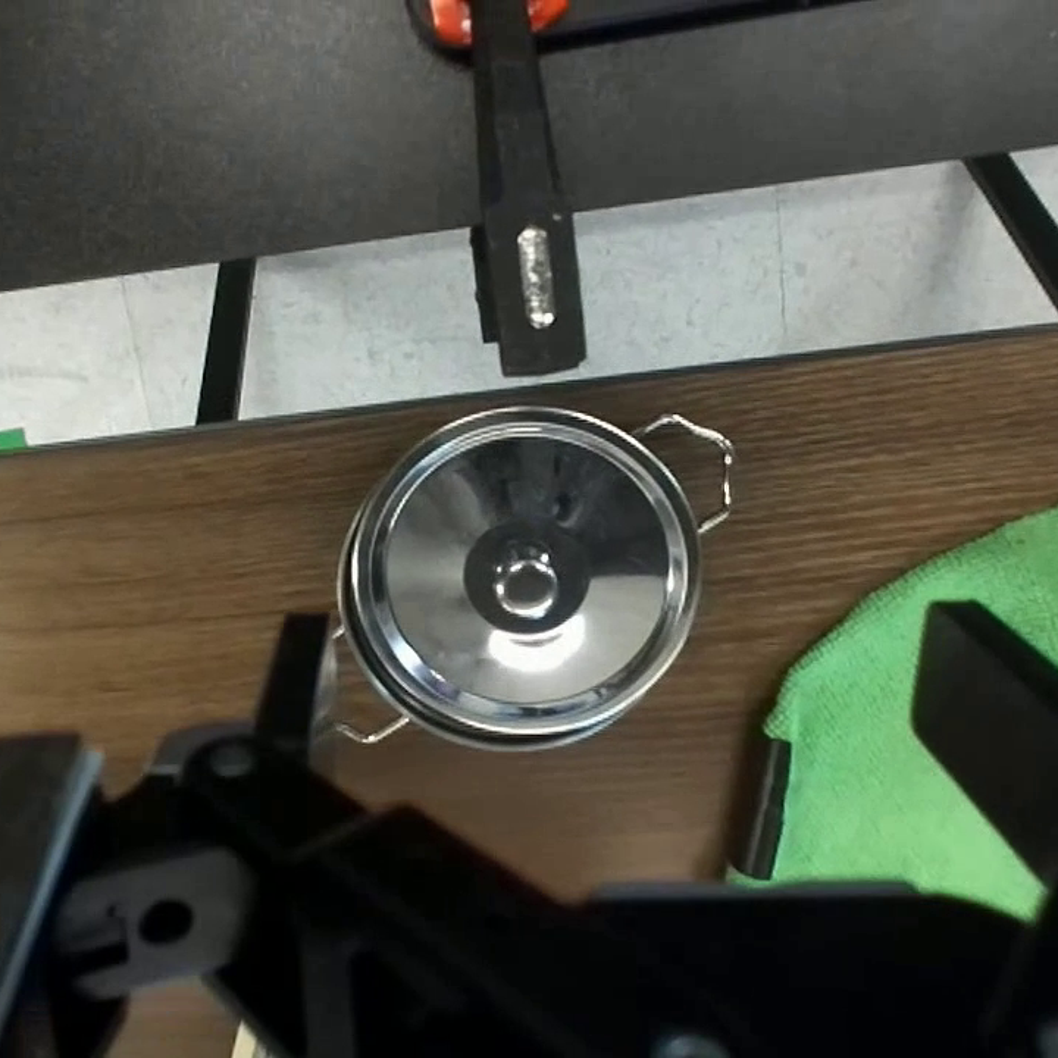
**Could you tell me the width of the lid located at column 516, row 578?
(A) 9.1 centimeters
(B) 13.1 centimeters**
A

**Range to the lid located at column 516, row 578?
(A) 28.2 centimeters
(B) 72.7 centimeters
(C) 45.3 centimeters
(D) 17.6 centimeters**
A

